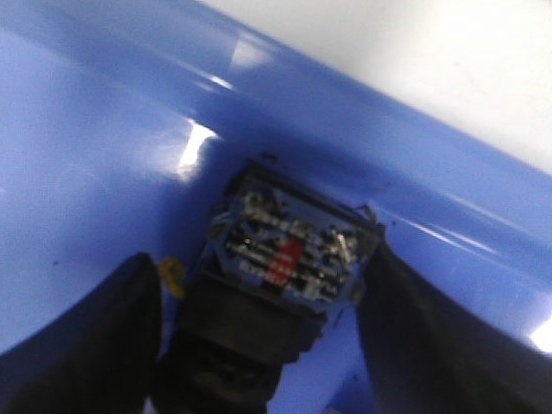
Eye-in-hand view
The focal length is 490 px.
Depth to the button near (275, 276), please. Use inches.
4.3 inches

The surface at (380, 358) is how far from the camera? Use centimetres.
11.1 centimetres

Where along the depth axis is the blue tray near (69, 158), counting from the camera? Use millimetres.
128 millimetres

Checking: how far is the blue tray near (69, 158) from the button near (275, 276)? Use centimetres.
6.4 centimetres

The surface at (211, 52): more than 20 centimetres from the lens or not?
No

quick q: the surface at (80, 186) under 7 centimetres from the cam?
No

